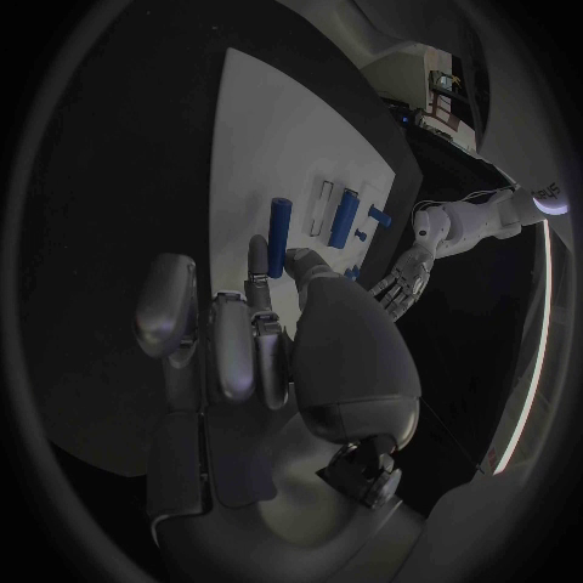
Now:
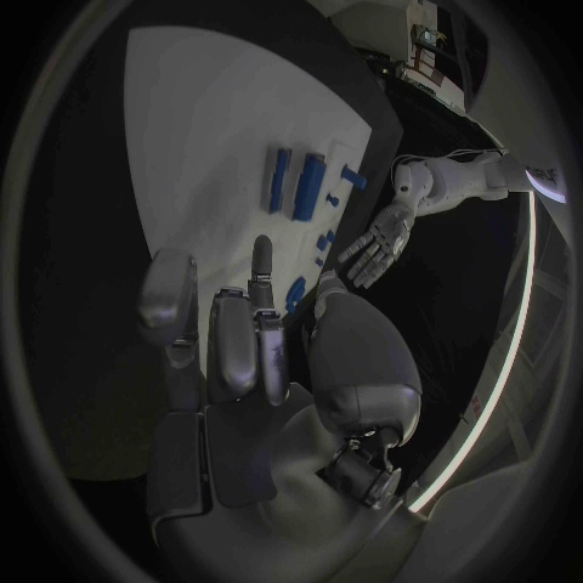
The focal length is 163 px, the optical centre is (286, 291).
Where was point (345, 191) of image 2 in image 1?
[371, 228]
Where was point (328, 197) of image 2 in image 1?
[357, 232]
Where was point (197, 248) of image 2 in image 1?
[247, 251]
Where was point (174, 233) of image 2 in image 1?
[232, 231]
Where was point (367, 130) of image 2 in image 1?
[391, 175]
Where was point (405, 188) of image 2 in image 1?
[423, 233]
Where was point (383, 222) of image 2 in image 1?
[403, 265]
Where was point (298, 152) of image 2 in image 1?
[338, 186]
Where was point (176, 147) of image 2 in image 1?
[248, 158]
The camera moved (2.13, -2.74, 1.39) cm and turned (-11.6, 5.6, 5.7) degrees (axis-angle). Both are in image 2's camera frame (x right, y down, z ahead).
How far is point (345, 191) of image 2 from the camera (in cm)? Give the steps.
In image 1: (371, 228)
Lens distortion: too large to triangulate
Depth by eye ≈ 30.0 cm
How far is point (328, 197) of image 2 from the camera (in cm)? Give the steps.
In image 1: (357, 232)
Lens distortion: too large to triangulate
Depth by eye ≈ 24.7 cm
